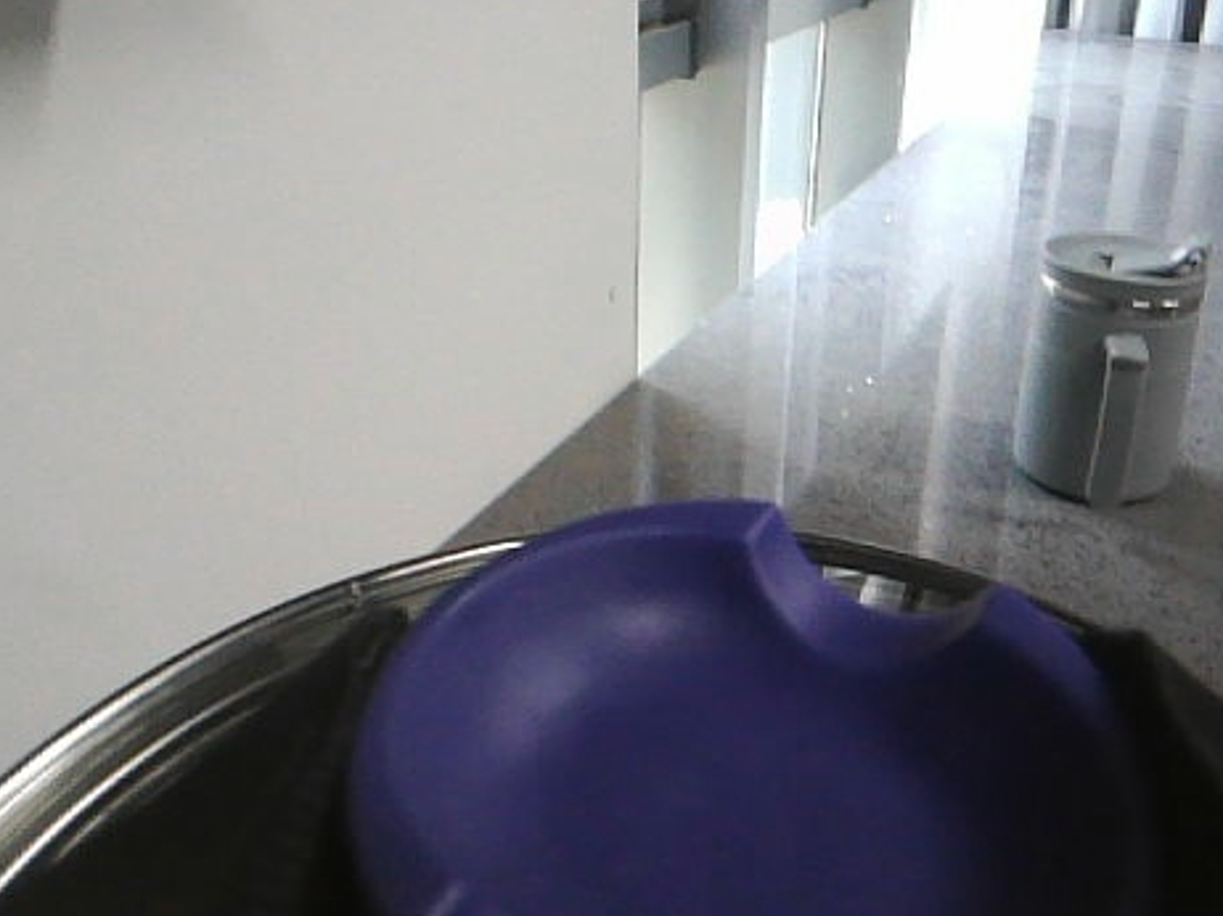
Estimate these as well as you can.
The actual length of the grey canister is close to 14 cm.
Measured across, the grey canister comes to 8 cm.
